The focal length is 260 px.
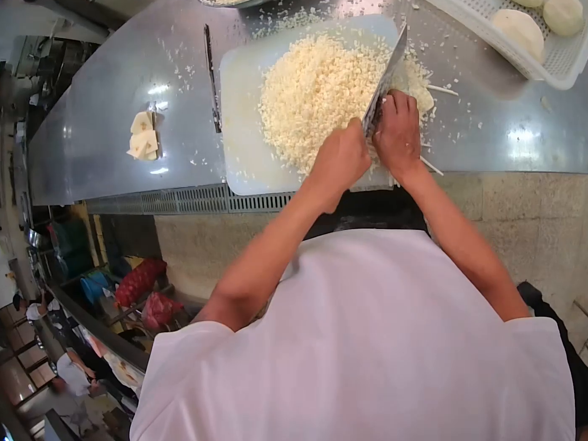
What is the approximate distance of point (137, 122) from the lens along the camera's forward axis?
2.055 ft

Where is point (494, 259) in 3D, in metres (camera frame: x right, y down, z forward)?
(0.288, 0.061, 0.291)

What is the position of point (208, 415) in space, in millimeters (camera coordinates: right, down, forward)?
(-68, 141, 141)

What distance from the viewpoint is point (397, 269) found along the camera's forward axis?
30.3 cm

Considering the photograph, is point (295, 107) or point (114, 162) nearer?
point (295, 107)

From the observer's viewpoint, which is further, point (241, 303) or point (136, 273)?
point (136, 273)

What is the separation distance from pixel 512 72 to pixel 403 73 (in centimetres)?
24.9

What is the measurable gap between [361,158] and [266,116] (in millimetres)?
244

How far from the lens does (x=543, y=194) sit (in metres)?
0.950

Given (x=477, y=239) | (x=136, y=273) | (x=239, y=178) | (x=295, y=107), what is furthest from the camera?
(x=136, y=273)

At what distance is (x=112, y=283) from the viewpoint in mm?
2474

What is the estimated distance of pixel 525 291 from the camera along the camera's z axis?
1.129m

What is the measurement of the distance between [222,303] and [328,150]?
252 mm

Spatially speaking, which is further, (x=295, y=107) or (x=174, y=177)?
(x=174, y=177)

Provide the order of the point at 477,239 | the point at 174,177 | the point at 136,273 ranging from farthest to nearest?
the point at 136,273, the point at 174,177, the point at 477,239

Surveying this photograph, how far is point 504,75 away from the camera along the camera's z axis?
323 mm

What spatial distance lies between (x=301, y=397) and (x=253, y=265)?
22.6 centimetres

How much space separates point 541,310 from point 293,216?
171.6 centimetres

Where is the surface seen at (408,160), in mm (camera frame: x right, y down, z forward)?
(181, -96, 374)

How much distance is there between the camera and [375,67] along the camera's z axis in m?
0.391

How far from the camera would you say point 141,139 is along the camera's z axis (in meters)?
0.650

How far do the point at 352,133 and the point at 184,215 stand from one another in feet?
5.773

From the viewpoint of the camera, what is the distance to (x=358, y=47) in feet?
1.286
